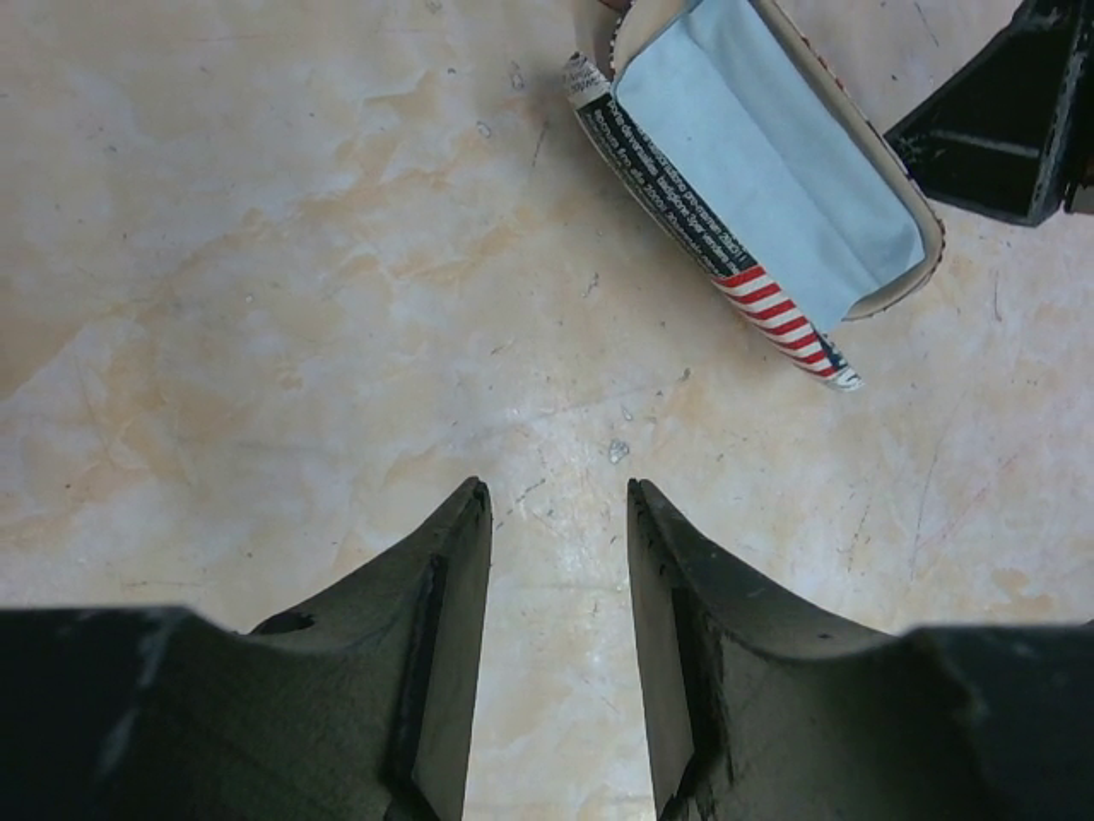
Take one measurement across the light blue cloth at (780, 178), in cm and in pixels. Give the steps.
Real size ≈ 12.6 cm
Edges: (667, 30), (868, 293)
Size in pixels = √((868 − 667)² + (293 − 30)²) = 331 px
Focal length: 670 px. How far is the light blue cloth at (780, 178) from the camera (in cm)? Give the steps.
Depth = focal length × real size ÷ size in pixels = 670 × 12.6 ÷ 331 = 25.5 cm
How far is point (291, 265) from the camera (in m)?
0.217
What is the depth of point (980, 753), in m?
0.030
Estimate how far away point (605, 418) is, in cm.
25.9
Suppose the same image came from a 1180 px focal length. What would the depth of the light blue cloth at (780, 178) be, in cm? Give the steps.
Depth = focal length × real size ÷ size in pixels = 1180 × 12.6 ÷ 331 = 44.9 cm
